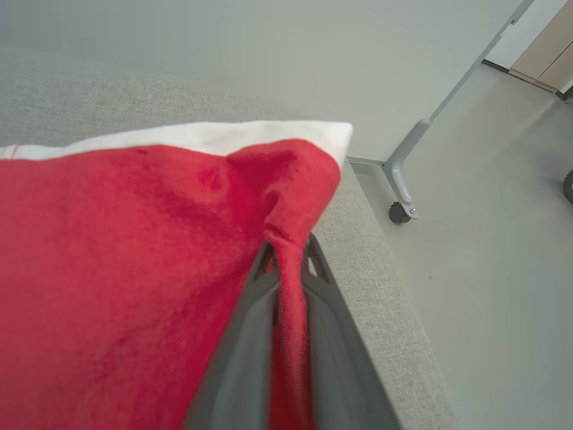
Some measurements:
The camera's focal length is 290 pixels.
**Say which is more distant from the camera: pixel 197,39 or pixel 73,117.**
pixel 197,39

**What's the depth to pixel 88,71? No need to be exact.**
244 mm

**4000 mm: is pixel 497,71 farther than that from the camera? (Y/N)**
N

